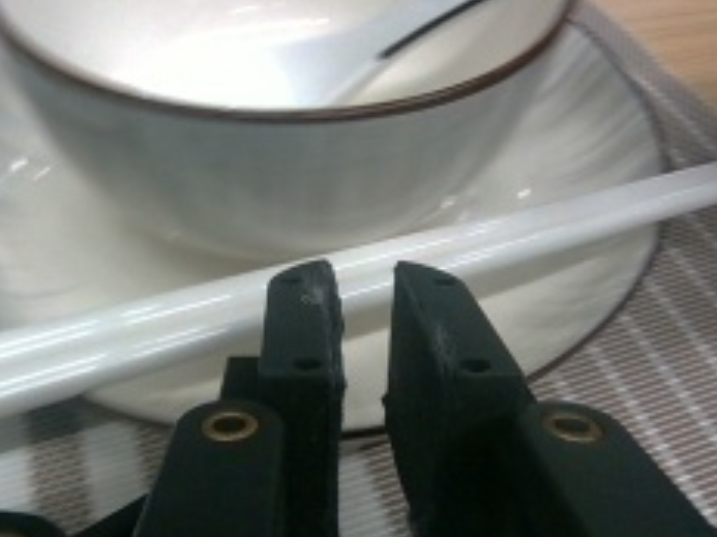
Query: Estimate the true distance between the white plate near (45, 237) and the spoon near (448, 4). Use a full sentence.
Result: The 3D distance between the white plate near (45, 237) and the spoon near (448, 4) comes to 108 millimeters.
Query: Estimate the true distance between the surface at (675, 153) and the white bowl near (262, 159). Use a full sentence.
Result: The 3D distance between the surface at (675, 153) and the white bowl near (262, 159) comes to 158 millimeters.
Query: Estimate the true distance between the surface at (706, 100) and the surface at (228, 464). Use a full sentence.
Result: The 3D distance between the surface at (706, 100) and the surface at (228, 464) comes to 227 millimeters.
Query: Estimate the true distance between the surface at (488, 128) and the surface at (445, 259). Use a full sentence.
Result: The 3D distance between the surface at (488, 128) and the surface at (445, 259) comes to 24 millimeters.
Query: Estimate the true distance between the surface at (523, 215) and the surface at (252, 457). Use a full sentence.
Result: The 3D distance between the surface at (523, 215) and the surface at (252, 457) comes to 87 millimeters.
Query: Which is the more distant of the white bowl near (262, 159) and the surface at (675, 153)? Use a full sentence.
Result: For the white bowl near (262, 159) versus the surface at (675, 153), the deeper object is the surface at (675, 153).
